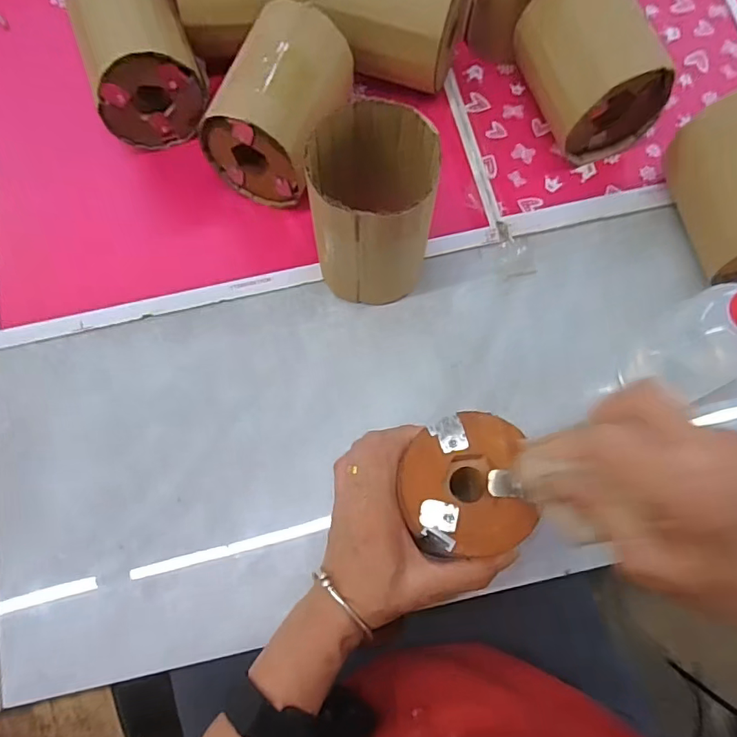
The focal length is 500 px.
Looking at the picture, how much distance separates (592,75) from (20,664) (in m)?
0.578

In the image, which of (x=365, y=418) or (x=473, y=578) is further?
(x=365, y=418)

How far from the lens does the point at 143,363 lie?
0.394m

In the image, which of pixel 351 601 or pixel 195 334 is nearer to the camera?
pixel 351 601

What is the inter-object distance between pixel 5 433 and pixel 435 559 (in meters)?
0.343

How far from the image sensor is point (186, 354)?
39.8 centimetres

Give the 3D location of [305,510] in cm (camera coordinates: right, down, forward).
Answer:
(-4.8, 10.9, 35.9)

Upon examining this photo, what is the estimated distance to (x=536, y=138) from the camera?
47.4cm

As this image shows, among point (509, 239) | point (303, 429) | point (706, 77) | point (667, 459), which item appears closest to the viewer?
point (667, 459)

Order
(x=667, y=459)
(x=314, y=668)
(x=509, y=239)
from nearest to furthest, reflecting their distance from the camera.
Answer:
(x=667, y=459) → (x=314, y=668) → (x=509, y=239)

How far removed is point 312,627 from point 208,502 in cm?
13.1

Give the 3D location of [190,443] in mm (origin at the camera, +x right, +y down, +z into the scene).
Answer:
(-138, 60, 374)

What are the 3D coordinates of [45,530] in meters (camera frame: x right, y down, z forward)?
(-0.240, 0.121, 0.346)

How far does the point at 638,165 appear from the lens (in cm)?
46.6

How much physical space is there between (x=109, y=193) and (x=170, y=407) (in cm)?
22.6

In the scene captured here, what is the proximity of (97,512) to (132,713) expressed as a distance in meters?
0.370

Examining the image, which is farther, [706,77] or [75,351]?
[706,77]

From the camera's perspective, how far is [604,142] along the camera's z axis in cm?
46.0

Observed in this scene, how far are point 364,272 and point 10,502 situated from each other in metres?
0.315

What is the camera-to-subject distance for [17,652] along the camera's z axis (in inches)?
12.29

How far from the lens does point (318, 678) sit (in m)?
0.263

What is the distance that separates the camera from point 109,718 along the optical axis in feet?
1.705

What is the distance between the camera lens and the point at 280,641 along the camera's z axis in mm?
281
